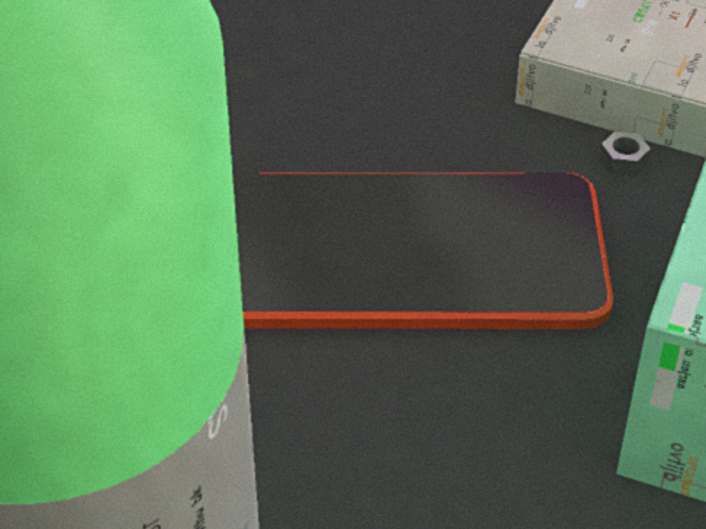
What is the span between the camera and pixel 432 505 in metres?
0.488

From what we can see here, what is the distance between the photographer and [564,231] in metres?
0.563

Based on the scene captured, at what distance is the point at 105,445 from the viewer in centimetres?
29.3

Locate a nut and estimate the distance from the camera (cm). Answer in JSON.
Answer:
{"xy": [624, 147], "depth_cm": 60.3}

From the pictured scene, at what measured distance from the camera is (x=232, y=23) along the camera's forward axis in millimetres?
666

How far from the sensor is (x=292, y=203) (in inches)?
22.58

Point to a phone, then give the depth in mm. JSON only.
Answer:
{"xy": [421, 251], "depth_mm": 556}

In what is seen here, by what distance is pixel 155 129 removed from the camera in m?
0.255

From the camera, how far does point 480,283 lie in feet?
1.787

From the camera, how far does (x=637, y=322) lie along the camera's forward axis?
54.3cm

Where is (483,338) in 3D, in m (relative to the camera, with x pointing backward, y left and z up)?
(-0.537, -0.046, -0.026)
